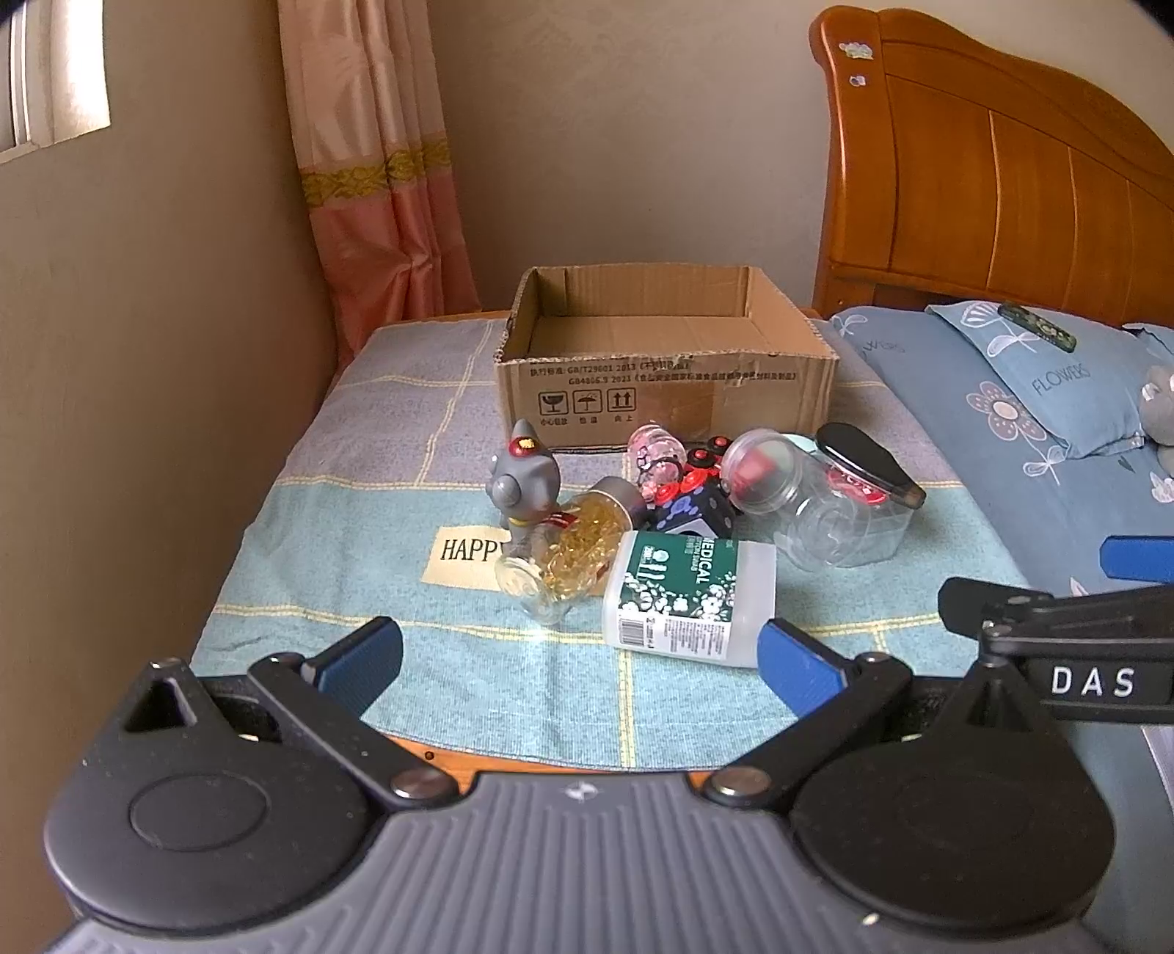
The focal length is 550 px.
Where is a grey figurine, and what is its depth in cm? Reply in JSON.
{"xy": [523, 485], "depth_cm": 30.1}
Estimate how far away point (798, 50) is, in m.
0.732
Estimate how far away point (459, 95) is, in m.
0.834
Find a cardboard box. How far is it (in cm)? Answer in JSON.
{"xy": [727, 365], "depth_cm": 36.7}
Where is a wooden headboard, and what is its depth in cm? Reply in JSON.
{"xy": [984, 173], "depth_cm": 70.4}
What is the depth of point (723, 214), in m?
0.984
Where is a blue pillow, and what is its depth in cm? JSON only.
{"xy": [1029, 362], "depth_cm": 63.2}
